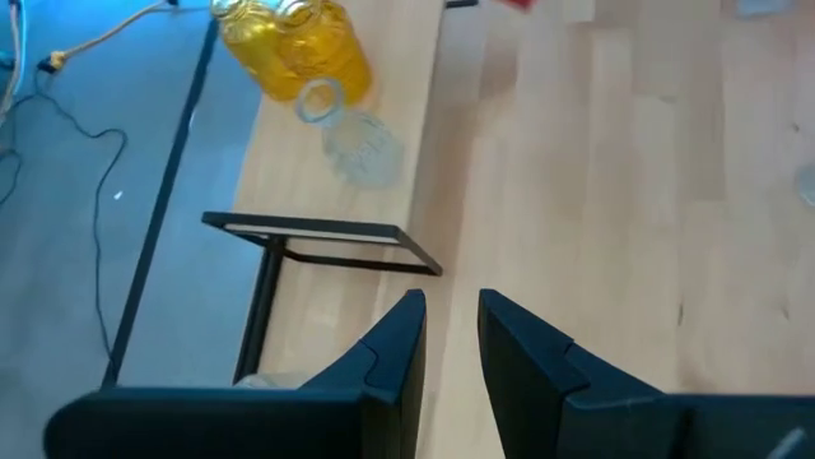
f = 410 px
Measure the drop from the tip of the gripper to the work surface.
The tips are 14.8 in up.
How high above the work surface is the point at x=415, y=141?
It's 5.8 in up.
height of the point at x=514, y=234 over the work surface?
It's 0.0 in up.
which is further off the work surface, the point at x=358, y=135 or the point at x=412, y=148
The point at x=358, y=135 is higher.
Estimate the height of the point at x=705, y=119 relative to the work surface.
Its height is 0.0 in.
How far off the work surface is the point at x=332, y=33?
Its height is 8.6 in.
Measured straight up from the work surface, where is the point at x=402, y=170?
Its height is 5.8 in.
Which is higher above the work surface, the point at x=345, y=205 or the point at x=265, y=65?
The point at x=265, y=65 is higher.
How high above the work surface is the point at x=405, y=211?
It's 5.8 in up.
